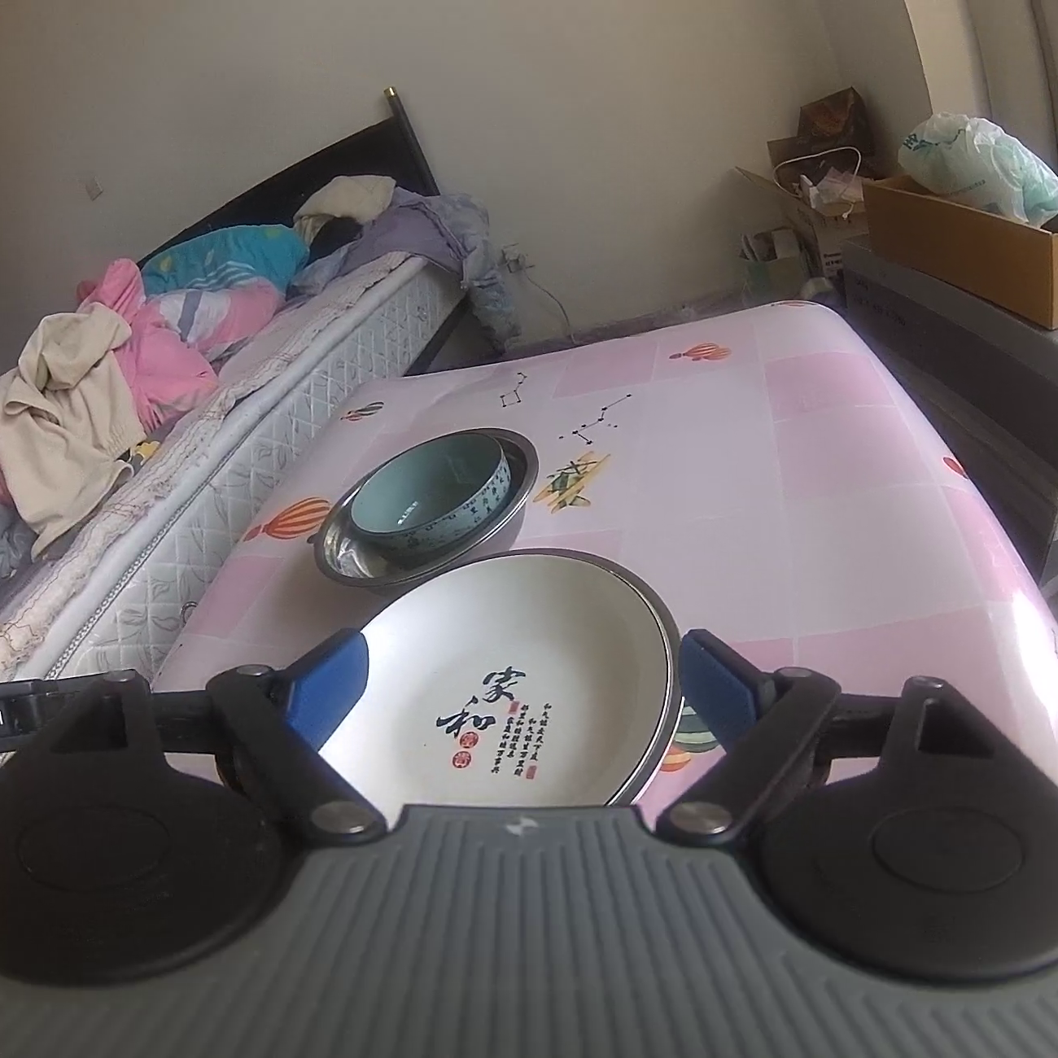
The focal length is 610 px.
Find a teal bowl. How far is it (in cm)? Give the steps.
Position in the image: (438, 490)
Opposite edges: (357, 532), (506, 458)
Apparent size = √((506 − 357)² + (532 − 458)²) = 166 px
Physical size ≈ 11.3 cm
Distance = focal length × physical size ÷ apparent size = 610 × 11.3 ÷ 166 = 41.5 cm
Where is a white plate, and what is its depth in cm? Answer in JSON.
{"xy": [564, 652], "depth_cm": 30.4}
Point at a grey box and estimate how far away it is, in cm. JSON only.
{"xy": [1016, 387], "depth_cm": 56.5}
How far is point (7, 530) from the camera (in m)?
0.835
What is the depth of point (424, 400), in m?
0.694
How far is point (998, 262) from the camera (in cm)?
52.7
